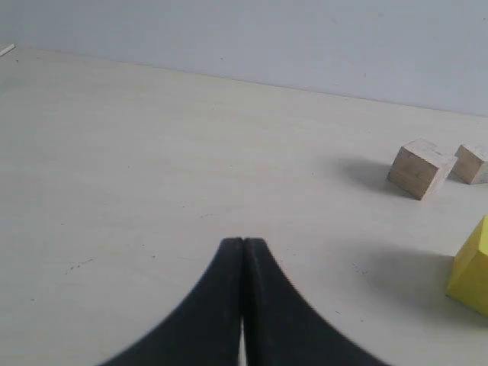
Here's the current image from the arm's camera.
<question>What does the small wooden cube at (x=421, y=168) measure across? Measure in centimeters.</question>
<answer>6.5 centimeters</answer>
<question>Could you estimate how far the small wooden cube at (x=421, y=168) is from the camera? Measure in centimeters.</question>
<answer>44.5 centimeters</answer>
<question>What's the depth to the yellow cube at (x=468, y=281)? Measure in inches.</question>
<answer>12.9 inches</answer>
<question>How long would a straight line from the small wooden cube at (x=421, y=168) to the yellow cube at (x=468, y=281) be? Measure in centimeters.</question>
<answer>15.4 centimeters</answer>
